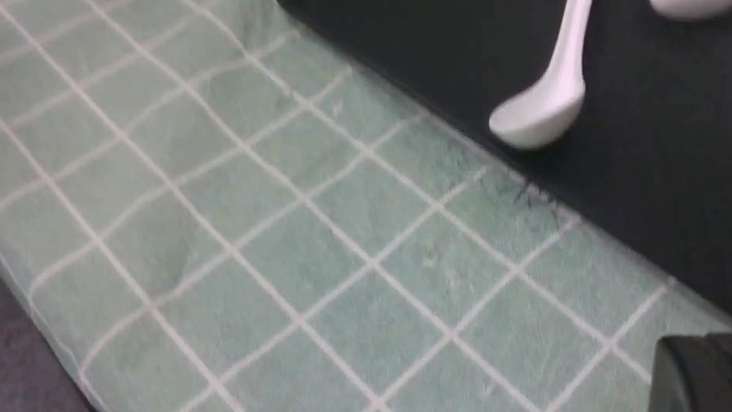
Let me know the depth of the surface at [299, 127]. 0.356 meters
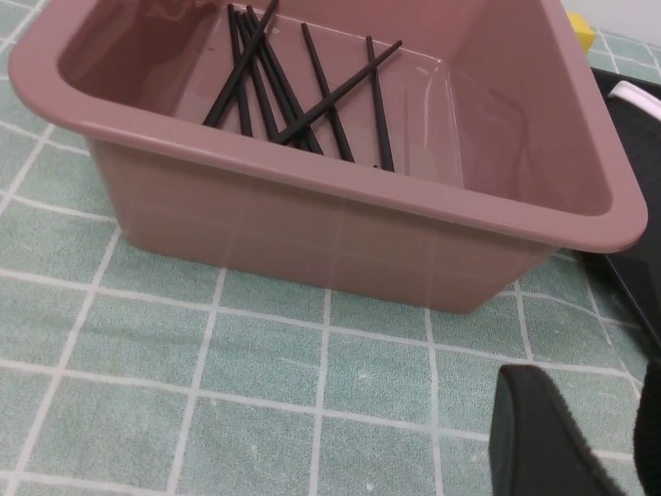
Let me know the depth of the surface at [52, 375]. 0.255 meters
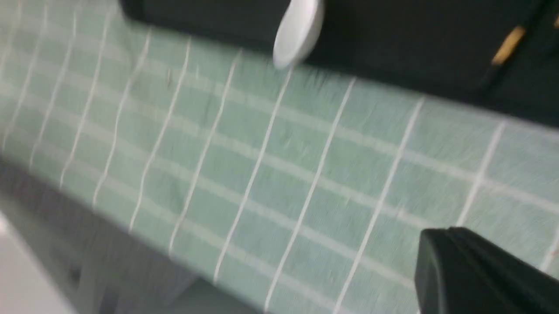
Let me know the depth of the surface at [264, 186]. 0.301 meters
